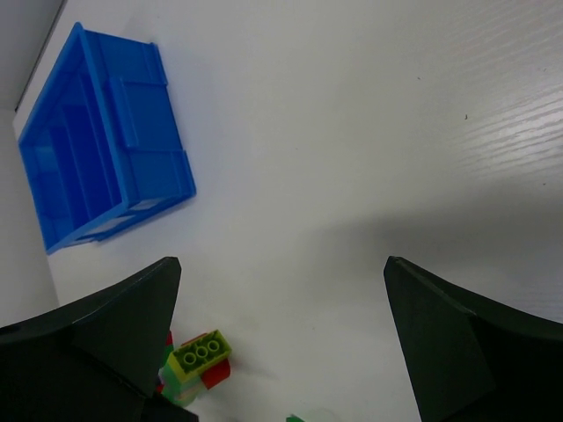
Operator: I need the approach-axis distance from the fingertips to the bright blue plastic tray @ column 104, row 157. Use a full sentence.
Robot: The fingertips would come level with the bright blue plastic tray after a forward move of 24 cm.
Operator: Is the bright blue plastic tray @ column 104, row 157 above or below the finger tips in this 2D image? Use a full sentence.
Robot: The bright blue plastic tray @ column 104, row 157 appears above the finger tips in the 2D image.
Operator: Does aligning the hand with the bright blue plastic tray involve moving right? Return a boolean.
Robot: false
